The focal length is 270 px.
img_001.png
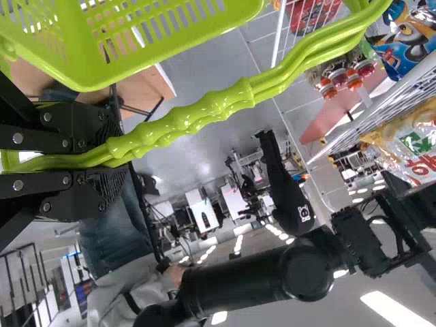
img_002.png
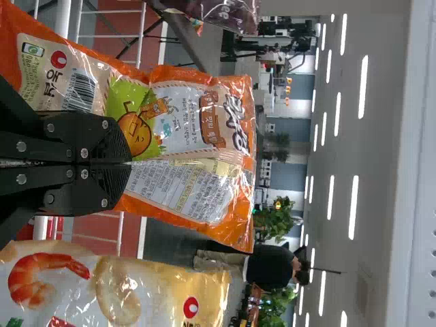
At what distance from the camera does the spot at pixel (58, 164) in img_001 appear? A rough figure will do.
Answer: about 16 cm
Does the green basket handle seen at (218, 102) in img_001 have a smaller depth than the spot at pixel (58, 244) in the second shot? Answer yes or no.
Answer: yes
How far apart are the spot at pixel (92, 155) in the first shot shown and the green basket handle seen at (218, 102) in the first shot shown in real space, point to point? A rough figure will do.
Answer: about 9 cm
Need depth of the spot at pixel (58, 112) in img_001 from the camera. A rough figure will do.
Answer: about 16 cm
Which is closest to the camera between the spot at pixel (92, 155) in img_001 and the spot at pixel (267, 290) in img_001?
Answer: the spot at pixel (92, 155) in img_001
